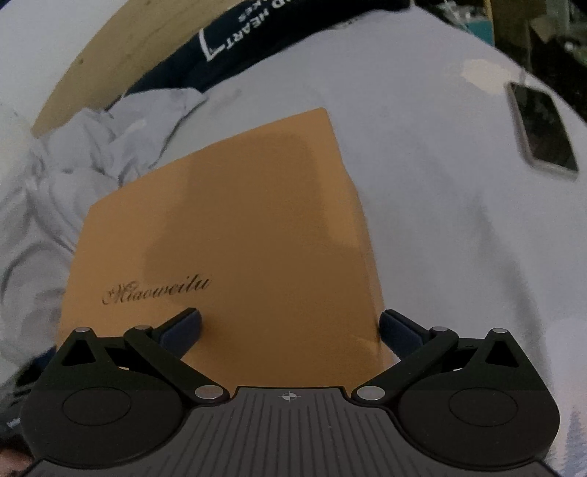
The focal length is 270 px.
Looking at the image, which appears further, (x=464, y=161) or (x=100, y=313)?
(x=464, y=161)

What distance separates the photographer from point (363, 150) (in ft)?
1.01

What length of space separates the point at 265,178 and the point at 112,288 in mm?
137

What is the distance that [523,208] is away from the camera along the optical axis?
0.638 feet

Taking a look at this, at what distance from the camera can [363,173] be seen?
0.974 ft

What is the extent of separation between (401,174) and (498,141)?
131 mm

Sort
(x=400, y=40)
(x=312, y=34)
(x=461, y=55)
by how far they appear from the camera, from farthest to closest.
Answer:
(x=312, y=34) > (x=400, y=40) > (x=461, y=55)

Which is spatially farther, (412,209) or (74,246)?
(74,246)

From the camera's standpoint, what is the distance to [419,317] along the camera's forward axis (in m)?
0.21

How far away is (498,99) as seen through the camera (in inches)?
9.65

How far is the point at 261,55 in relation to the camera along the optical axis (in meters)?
0.55

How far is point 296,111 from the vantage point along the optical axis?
0.40 metres

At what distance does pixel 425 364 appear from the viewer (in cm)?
6.6

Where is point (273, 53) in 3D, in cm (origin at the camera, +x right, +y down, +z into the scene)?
(-3.9, -46.4, 54.5)

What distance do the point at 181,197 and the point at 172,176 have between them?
0.102 feet

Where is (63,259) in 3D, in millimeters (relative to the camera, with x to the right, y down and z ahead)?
(-468, 26, 429)

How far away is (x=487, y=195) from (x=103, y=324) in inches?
13.82

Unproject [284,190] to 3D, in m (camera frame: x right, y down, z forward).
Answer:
(-0.003, -0.033, 0.162)

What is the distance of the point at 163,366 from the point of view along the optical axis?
0.215ft

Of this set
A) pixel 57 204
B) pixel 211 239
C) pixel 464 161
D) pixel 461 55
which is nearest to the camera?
pixel 211 239

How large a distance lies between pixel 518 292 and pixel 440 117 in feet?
0.73

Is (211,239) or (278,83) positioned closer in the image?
(211,239)

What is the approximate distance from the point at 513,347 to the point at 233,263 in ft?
0.45
